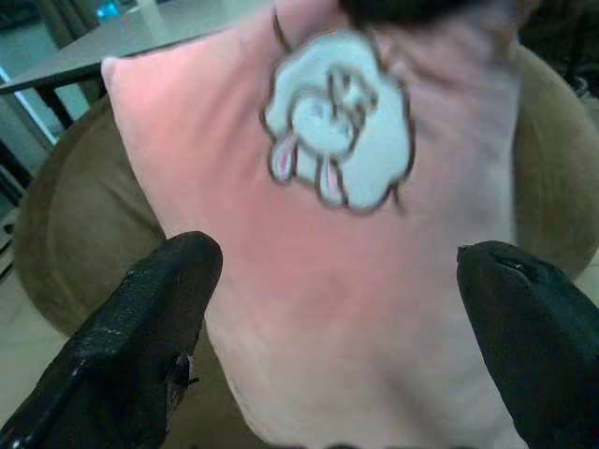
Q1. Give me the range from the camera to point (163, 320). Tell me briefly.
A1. Looks like 6.9 cm.

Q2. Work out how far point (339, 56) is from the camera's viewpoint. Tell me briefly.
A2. Maybe 21.8 cm.

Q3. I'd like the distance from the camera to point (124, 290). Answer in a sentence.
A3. Point (124, 290) sits about 6.9 cm away.

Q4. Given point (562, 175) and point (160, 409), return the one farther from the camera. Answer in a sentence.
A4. Point (562, 175) is the farther one.

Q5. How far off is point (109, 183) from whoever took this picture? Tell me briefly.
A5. Close to 62.5 cm.

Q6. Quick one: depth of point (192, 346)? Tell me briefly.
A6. Roughly 8.4 cm.

